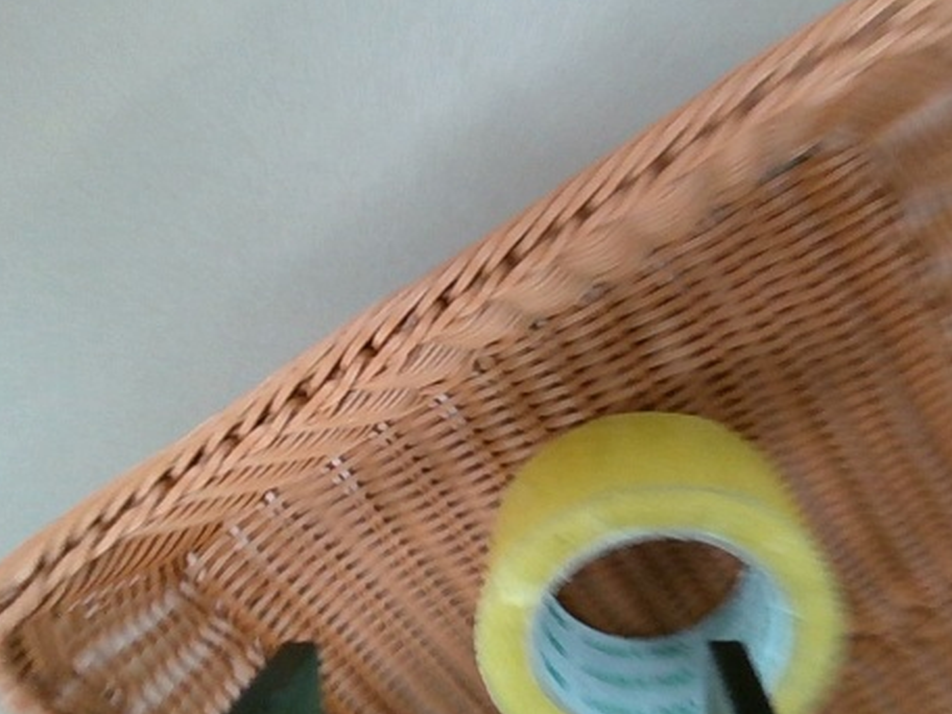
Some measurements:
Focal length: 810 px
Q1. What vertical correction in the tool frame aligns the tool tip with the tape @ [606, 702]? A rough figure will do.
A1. 6 cm down in the tool frame.

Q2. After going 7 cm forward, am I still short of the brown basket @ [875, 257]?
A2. Yes.

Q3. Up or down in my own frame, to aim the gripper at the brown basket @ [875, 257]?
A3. Shift up.

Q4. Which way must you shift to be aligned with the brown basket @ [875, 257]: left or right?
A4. Going by the photo, right.

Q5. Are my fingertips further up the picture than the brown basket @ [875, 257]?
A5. No.

